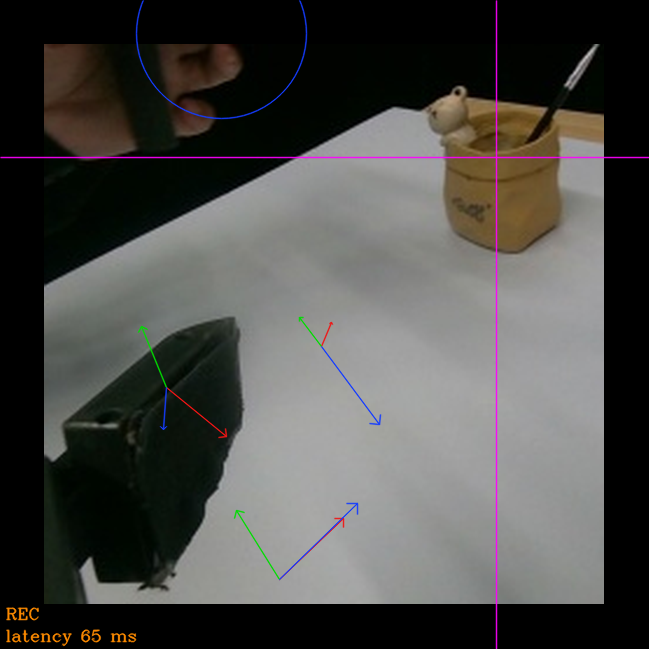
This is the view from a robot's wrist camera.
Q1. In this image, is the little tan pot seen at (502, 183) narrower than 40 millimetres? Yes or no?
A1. no

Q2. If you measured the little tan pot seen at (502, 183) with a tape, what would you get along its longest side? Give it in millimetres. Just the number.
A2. 106

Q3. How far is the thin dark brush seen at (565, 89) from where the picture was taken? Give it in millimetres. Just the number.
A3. 323

